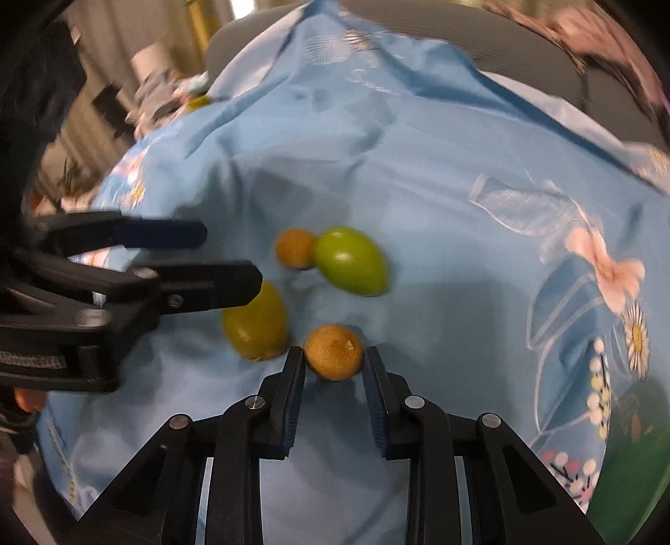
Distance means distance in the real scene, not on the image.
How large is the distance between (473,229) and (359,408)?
0.13 m

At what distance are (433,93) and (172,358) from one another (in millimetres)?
455

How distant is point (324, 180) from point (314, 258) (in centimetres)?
7.0

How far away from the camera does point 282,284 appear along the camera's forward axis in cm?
15.6

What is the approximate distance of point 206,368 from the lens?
13.3 centimetres

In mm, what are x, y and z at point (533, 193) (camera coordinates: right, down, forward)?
(143, -67, 134)

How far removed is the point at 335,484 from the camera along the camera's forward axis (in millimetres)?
97

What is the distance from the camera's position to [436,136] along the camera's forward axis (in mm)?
217

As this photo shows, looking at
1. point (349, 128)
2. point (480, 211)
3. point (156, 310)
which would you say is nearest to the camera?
point (156, 310)

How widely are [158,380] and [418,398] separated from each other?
0.15 meters

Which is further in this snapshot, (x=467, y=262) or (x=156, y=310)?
(x=467, y=262)

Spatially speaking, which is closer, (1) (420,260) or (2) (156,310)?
(2) (156,310)

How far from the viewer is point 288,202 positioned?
0.601ft

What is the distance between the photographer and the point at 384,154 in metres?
0.17

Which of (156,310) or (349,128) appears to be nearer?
(156,310)

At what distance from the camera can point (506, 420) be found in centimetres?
10.0

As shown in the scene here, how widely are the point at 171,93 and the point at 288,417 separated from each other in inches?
27.70

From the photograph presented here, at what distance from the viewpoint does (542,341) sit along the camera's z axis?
0.12 metres

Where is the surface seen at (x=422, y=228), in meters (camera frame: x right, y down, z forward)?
(0.057, -0.038, 0.157)

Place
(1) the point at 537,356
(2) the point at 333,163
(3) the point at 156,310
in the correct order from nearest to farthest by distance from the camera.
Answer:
(3) the point at 156,310 → (1) the point at 537,356 → (2) the point at 333,163

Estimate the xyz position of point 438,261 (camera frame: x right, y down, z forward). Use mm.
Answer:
(64, -16, 148)

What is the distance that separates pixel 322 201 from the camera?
178mm

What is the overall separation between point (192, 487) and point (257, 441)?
0.083ft
